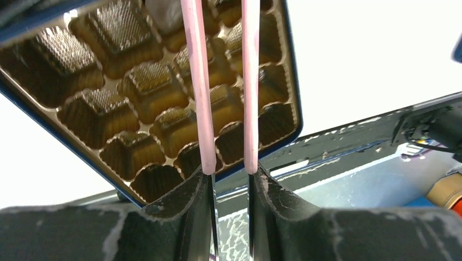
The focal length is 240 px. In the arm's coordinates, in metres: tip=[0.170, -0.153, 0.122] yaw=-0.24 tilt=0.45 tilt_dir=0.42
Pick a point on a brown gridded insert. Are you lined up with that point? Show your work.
Brown gridded insert: pixel (66, 62)
Spot straight below the gripper: (191, 90)
Error right in the picture: about -0.095 m
Error up in the picture: about 0.042 m
Picture right, in the arm's axes = (cos(yaw), sin(yaw)) = (cos(-0.24), sin(-0.24)) = (0.971, -0.238)
Picture up, in the arm's axes = (-sin(yaw), cos(yaw)) = (0.238, 0.971)
Move = error right * picture right + error up * picture up = -0.095 * (0.971, -0.238) + 0.042 * (0.238, 0.971) = (-0.082, 0.063) m
Goal = tip + move = (0.170, -0.153) + (-0.082, 0.063) = (0.088, -0.090) m
Length of the move = sqrt((-0.082)^2 + 0.063^2) = 0.103 m
Lined up (within 0.02 m)? 0.103 >= 0.02, so no
